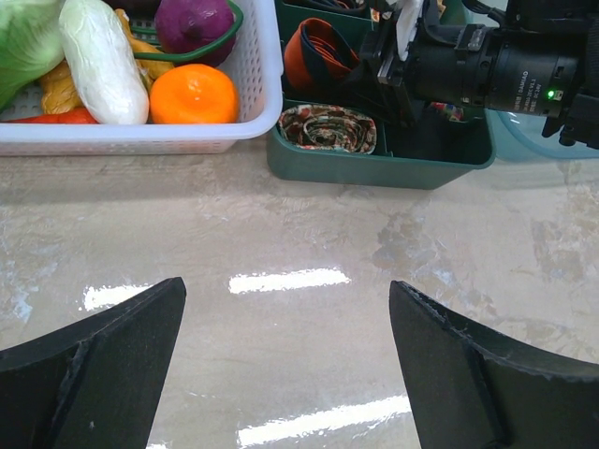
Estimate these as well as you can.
Guess how far the spot at 35,21 is from the lens.
(A) 30.1 cm
(B) 17.3 cm
(C) 10.0 cm
A
Which of the two, the spot at 24,113 or the spot at 417,53, is further from the camera?
(A) the spot at 417,53
(B) the spot at 24,113
B
Where along the depth axis is the spot at 95,123, counting from the camera?
(A) 17.1 cm
(B) 30.9 cm
B
The spot at 417,53 is how far from the spot at 148,205?
(A) 12.6 cm
(B) 27.6 cm
B
